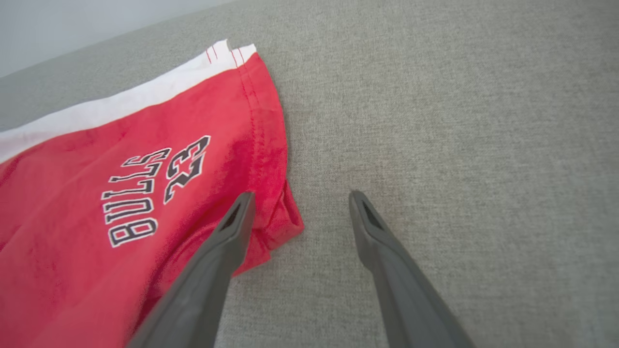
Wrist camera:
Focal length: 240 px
The depth gap between the spot at pixel 79,205 and the farther spot at pixel 410,56 is 2.6 cm.
The straight-line distance between the spot at pixel 224,54 and the spot at pixel 478,148 is 15.9 cm.
From the lens, the spot at pixel 470,110 is about 11.9 cm away.
The image puts the spot at pixel 182,126 at a depth of 13.4 cm.
